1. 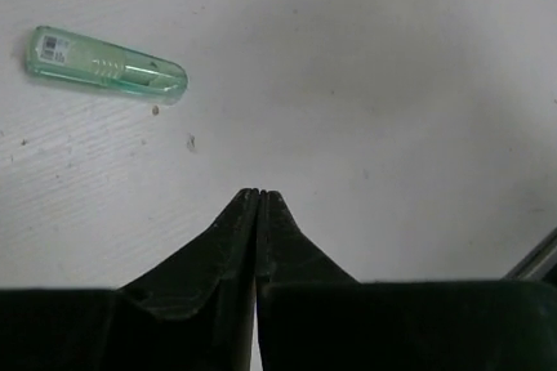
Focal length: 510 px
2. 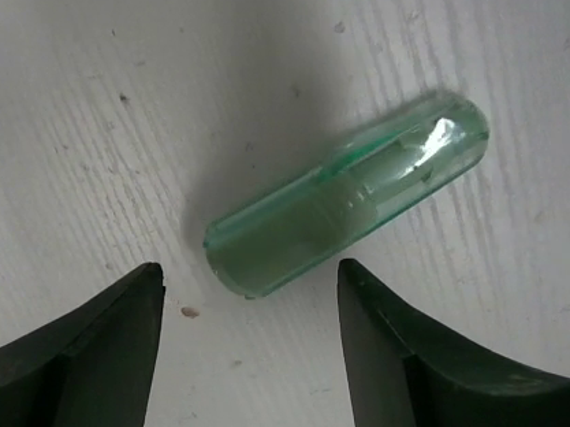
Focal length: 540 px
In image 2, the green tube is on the right.
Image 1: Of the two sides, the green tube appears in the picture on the left.
